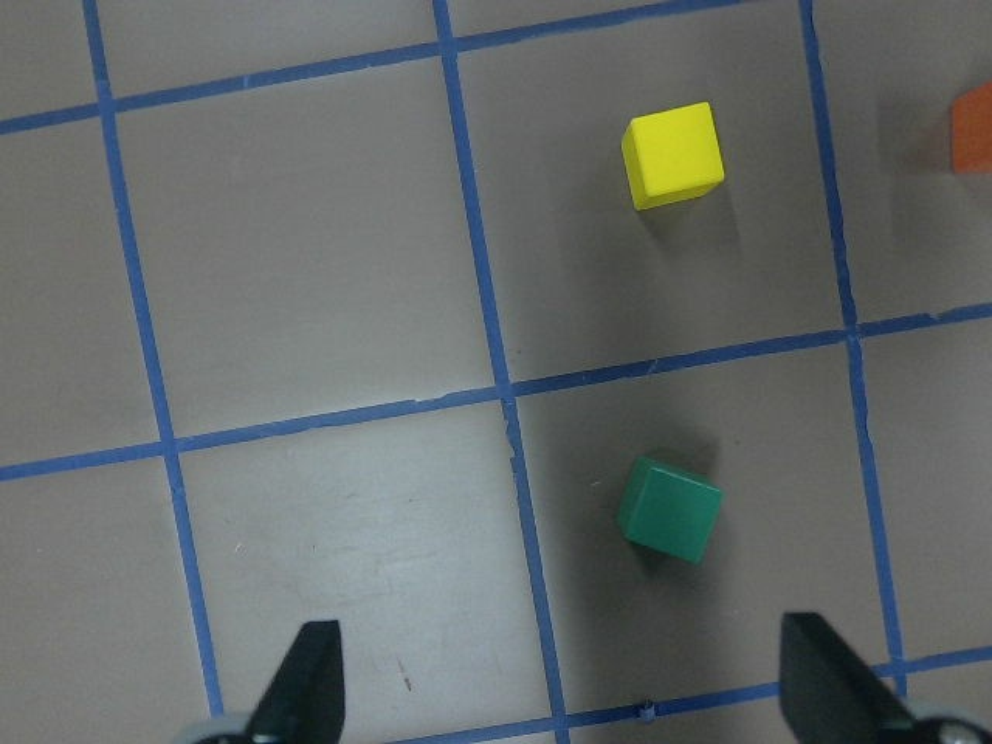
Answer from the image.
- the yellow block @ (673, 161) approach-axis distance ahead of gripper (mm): 301
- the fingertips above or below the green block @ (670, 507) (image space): below
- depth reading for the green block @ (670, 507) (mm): 448
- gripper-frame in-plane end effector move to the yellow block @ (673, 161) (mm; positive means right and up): (92, 155)
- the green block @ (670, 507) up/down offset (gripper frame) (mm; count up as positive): -58
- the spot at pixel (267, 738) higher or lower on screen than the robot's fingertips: lower
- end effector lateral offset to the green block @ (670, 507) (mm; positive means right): 91
